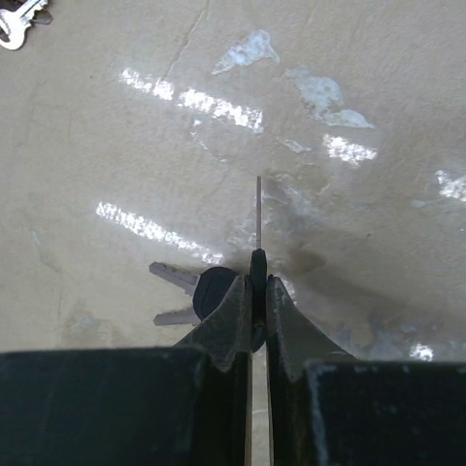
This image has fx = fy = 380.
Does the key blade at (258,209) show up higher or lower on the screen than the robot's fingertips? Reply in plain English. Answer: In the shot, the key blade at (258,209) appears higher than the robot's fingertips.
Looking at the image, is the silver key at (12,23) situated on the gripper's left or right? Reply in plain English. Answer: For alignment with the silver key at (12,23), the direction of travel is left.
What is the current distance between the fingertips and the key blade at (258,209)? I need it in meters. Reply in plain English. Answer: The key blade at (258,209) lies roughly 0.042m from the fingertips.
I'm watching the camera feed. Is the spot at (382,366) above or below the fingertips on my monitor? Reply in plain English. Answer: The spot at (382,366) appears below the fingertips in the image.
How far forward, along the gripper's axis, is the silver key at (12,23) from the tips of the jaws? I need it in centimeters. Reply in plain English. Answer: In the gripper's forward direction, the gap from the tips to the silver key at (12,23) measures 13.1cm.
